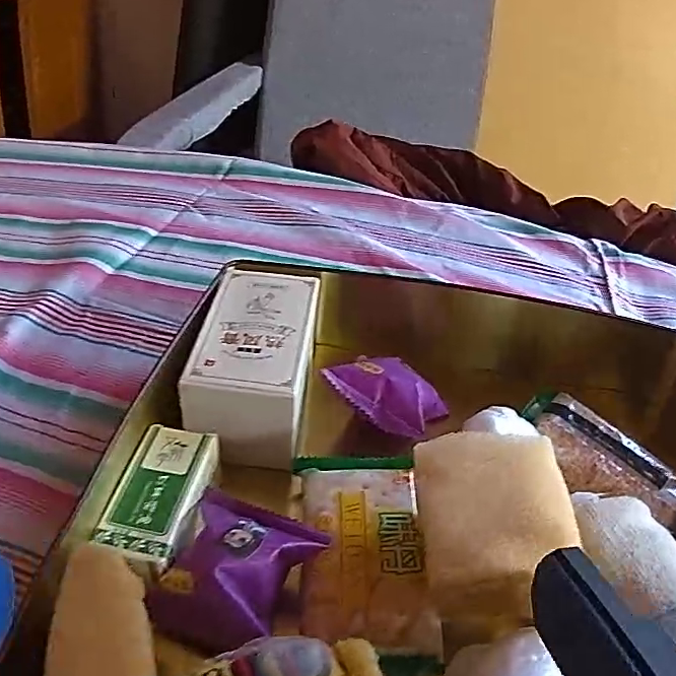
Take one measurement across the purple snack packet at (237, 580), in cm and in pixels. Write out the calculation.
Actual size ≈ 3.8 cm
Edge pixels: (185, 549), (276, 603)
Size in pixels = sqrt((276 - 185)^2 + (603 - 549)^2) = 106 px
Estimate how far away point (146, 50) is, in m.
1.27
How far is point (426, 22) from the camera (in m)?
0.88
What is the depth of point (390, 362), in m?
0.30
